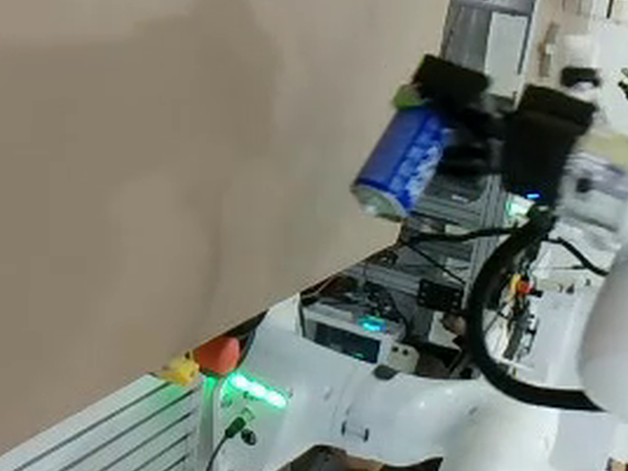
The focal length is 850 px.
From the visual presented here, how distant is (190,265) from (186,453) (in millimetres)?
418

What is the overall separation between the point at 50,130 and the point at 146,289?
170 mm

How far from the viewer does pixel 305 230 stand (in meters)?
0.828

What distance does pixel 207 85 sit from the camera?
597mm

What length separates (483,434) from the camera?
87.5 centimetres

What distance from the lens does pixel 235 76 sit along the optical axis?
2.065ft

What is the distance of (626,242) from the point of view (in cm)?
64.6

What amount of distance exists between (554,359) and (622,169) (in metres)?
2.230

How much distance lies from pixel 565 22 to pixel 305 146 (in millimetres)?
2132

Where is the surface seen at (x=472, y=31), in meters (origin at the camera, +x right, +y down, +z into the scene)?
(0.750, -0.986, 3.960)

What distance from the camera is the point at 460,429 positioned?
91.4 centimetres

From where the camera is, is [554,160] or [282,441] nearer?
[554,160]

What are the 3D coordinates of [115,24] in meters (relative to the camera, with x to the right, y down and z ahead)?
(-0.116, -0.127, 0.486)

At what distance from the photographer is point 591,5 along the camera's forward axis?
256.2 centimetres

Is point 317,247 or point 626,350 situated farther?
point 317,247

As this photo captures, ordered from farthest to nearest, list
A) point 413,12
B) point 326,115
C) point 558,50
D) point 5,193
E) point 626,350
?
point 558,50, point 413,12, point 326,115, point 626,350, point 5,193

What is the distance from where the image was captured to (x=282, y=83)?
0.704m

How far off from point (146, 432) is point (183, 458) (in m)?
0.103

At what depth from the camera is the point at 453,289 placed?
9.051ft

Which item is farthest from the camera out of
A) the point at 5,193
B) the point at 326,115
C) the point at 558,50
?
the point at 558,50

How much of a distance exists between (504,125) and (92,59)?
34.2 centimetres

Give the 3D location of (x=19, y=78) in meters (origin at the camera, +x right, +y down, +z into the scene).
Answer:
(-0.153, -0.085, 0.425)

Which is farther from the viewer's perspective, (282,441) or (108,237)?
(282,441)
